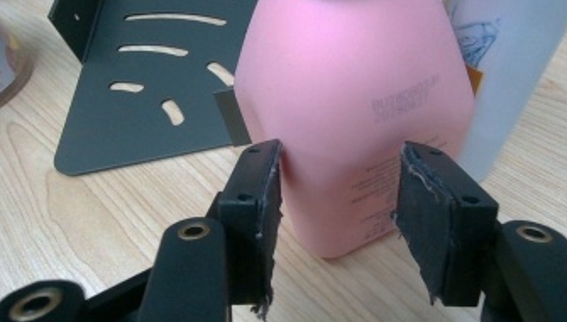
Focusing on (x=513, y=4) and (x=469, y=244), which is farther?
(x=513, y=4)

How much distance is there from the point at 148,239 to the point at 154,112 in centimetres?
8.4

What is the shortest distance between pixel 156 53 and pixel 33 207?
0.415 ft

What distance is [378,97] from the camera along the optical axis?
8.6cm

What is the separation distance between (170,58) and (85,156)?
0.089 meters

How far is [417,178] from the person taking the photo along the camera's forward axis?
86 millimetres

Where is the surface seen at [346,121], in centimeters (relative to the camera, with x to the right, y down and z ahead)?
(1.5, -1.0, 8.8)

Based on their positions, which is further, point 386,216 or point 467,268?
point 386,216

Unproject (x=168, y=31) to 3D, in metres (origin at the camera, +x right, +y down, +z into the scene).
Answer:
(-0.086, -0.097, 0.278)

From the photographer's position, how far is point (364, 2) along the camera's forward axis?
80 millimetres

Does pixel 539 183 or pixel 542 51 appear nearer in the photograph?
pixel 542 51

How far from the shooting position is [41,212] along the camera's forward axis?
196mm

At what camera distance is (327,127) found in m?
0.089

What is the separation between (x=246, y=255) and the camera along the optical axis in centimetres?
7.6

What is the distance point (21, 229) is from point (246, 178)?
16.8 cm

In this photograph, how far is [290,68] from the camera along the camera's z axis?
0.289ft

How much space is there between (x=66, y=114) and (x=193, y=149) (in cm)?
9.7

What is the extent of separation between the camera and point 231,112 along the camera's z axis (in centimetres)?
18.5

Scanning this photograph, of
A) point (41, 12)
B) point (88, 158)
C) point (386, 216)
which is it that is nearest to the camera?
point (386, 216)

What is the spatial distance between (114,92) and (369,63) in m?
0.207

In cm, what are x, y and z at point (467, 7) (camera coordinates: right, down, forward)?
(5.8, -4.8, 11.1)

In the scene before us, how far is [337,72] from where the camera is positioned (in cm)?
8.4

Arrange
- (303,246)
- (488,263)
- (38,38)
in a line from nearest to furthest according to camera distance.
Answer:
1. (488,263)
2. (303,246)
3. (38,38)
